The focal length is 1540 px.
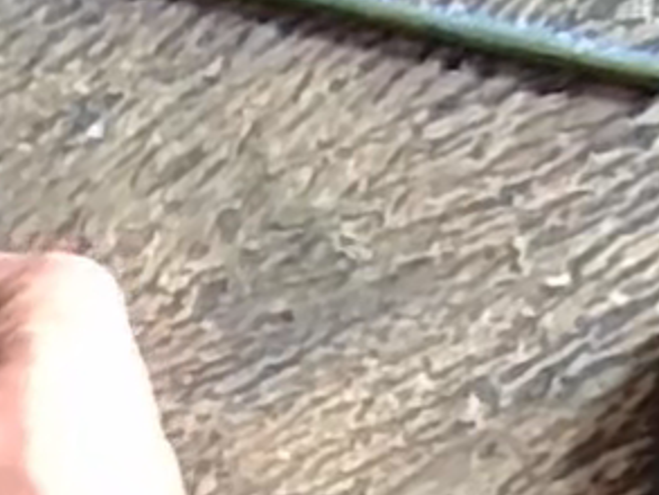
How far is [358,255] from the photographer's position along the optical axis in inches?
22.51

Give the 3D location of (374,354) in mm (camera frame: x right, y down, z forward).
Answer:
(16, 39, 566)

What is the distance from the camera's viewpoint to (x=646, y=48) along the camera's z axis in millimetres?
574

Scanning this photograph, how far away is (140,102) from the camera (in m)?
0.585

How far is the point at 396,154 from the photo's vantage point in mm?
577

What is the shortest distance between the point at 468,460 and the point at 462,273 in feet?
0.222

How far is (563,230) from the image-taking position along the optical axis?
22.39 inches

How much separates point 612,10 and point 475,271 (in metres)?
0.107

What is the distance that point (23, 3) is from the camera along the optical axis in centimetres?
59.3

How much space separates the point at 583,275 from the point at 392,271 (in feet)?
0.223

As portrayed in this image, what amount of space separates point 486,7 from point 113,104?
0.469 ft

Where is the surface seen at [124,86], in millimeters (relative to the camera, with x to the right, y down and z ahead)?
(-78, -61, 586)

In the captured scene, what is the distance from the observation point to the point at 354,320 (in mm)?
568

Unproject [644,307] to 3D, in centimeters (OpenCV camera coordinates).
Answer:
(11.1, 2.2, 56.3)

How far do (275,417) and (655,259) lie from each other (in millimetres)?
147

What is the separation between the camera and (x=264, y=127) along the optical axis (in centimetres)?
58.1

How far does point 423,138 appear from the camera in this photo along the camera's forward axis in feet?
1.892

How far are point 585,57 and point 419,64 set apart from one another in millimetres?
59
